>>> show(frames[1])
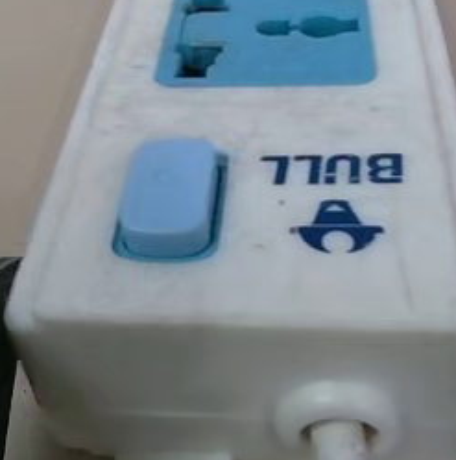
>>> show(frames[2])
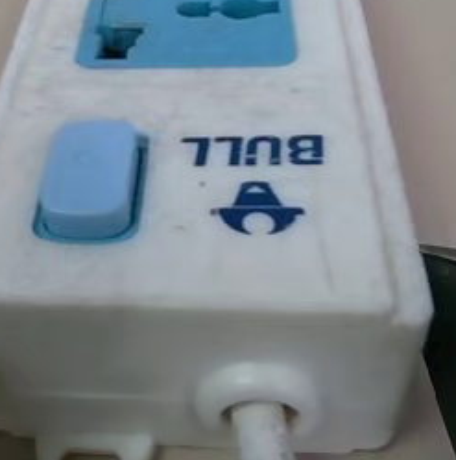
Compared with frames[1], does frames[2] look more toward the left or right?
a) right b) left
a
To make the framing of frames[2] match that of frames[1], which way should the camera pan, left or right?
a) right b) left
b
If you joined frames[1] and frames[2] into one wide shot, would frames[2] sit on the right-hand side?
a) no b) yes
b
